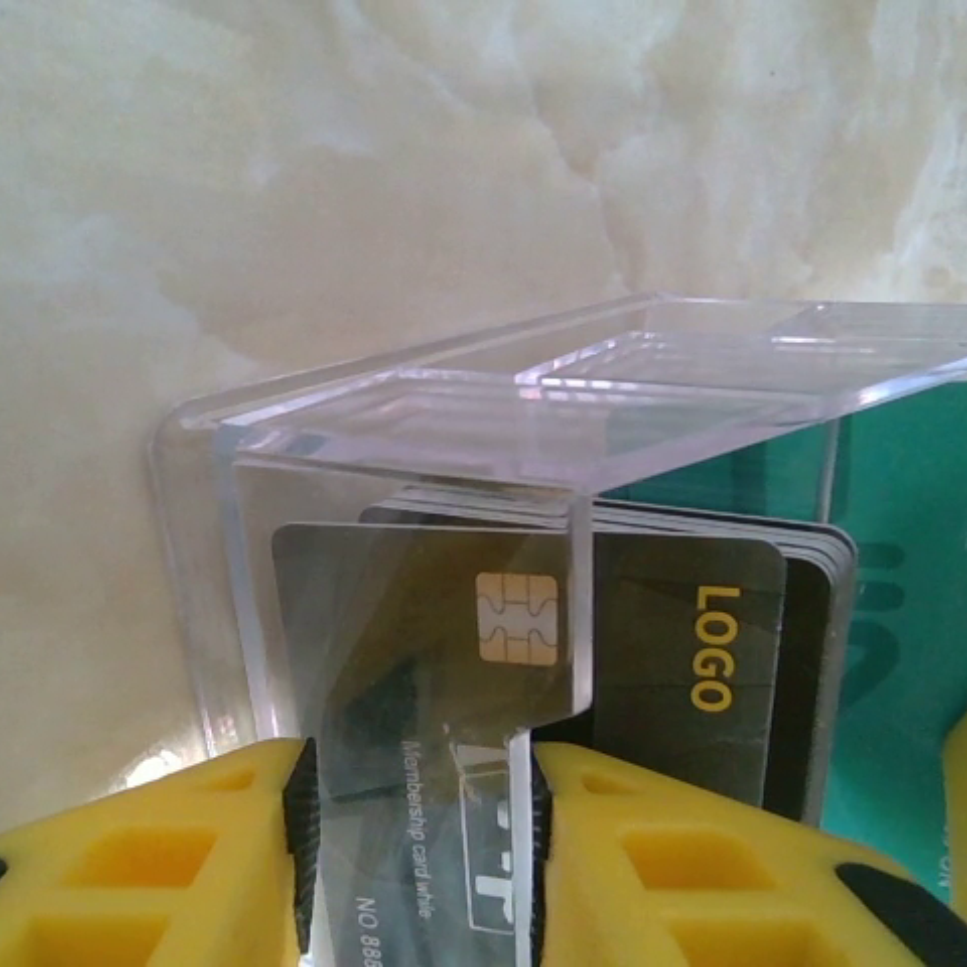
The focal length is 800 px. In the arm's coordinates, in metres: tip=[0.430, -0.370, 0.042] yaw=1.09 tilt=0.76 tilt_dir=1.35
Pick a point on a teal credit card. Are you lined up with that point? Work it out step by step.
Teal credit card: pixel (951, 474)
Where the gripper would land, going straight down: (418, 779)
Gap right in the picture ≈ 0.052 m
Gap up in the picture ≈ 0.035 m
Picture right, in the arm's axes = (cos(yaw), sin(yaw)) = (cos(1.09), sin(1.09)) = (0.462, 0.887)
Picture up, in the arm's axes = (-sin(yaw), cos(yaw)) = (-0.887, 0.462)
Move = gap right × picture right + gap up × picture up = 0.052 × (0.462, 0.887) + 0.035 × (-0.887, 0.462) = (-0.007, 0.062) m
Target = tip + move = (0.430, -0.370) + (-0.007, 0.062) = (0.423, -0.308) m
Length of the move = √((-0.007)² + 0.062²) = 0.062 m
Lined up (within 0.02 m)? 0.062 ≥ 0.02, so no
